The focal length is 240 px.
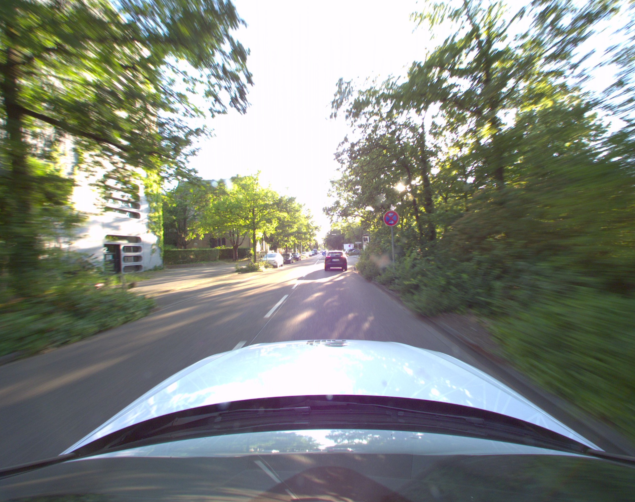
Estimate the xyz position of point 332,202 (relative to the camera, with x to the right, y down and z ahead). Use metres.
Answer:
(2.15, -6.90, 34.57)

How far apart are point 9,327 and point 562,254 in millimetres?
9062

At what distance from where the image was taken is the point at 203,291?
1042cm

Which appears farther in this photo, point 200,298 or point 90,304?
point 200,298

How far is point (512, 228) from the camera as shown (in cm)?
448

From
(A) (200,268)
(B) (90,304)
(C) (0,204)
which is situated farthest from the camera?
(A) (200,268)

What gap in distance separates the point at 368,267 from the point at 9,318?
1130cm

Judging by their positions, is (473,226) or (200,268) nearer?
(473,226)

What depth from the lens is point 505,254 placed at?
15.3 feet

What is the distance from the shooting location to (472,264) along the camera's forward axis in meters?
5.37

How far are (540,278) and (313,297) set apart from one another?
575cm

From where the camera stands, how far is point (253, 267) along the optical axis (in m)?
21.0

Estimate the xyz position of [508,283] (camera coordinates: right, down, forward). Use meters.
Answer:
(3.49, 0.58, 4.33)

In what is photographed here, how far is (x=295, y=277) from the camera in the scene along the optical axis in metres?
14.3

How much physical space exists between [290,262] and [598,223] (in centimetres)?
3112

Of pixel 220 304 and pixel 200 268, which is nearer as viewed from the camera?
pixel 220 304

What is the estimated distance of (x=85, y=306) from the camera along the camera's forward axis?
18.5 ft

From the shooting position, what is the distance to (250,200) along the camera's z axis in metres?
19.2

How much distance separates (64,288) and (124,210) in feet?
53.1

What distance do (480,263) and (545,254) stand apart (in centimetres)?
103

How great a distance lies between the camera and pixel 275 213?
21.7m

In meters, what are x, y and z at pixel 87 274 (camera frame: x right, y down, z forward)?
(-5.37, 0.54, 5.78)

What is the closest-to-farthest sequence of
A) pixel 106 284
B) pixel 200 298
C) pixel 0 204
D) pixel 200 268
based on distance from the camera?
pixel 106 284 → pixel 200 298 → pixel 0 204 → pixel 200 268
